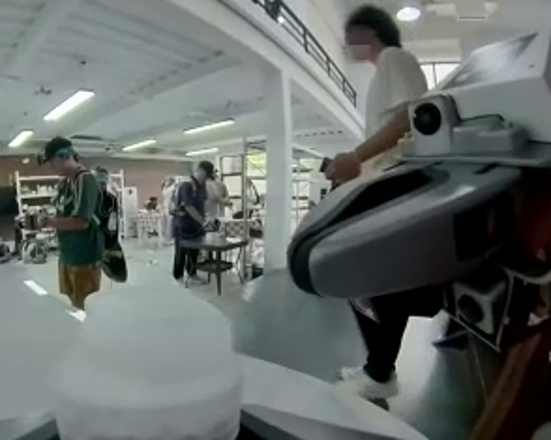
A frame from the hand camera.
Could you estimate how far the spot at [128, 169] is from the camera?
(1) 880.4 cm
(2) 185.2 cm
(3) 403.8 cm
3
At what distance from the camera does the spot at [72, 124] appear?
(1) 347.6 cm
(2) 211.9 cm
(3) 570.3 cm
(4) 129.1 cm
1
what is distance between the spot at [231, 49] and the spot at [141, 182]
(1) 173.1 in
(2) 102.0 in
2
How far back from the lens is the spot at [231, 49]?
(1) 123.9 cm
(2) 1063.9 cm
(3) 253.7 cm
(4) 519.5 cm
3
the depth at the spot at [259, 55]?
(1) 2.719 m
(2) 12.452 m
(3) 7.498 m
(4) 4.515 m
1
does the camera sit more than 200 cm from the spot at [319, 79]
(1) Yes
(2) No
1
